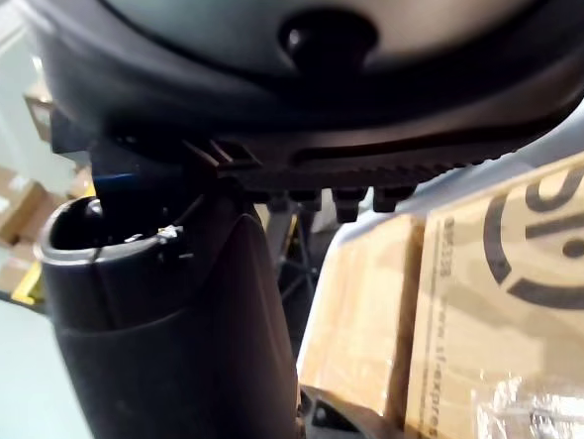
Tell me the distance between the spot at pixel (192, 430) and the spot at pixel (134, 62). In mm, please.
approx 68mm
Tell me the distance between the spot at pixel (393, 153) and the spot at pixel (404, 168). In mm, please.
approx 9mm
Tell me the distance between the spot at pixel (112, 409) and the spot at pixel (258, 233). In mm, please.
approx 45mm
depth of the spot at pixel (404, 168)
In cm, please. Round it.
Close to 7cm.
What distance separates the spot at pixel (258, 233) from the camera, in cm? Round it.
It's 7cm away.
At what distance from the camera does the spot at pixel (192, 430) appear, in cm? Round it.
Maybe 6cm.
